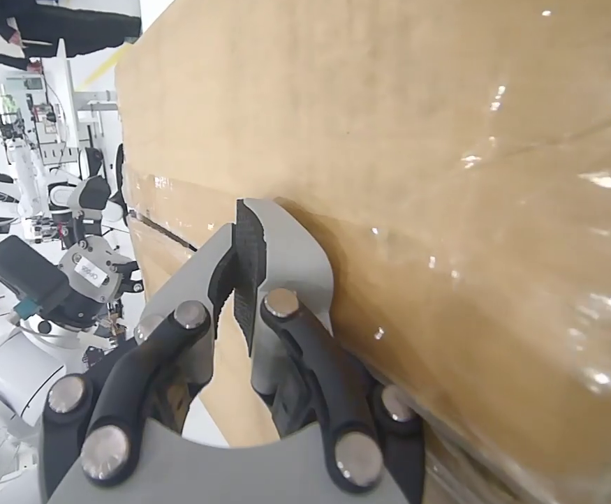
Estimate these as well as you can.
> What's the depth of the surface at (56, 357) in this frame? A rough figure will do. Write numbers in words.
Thirty-two centimetres
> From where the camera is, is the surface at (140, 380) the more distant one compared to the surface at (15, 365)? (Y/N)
N
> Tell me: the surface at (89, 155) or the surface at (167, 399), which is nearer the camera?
The surface at (167, 399)
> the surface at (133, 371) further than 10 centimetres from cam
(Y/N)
N
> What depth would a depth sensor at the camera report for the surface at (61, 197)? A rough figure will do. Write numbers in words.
One hundred seventy-five centimetres
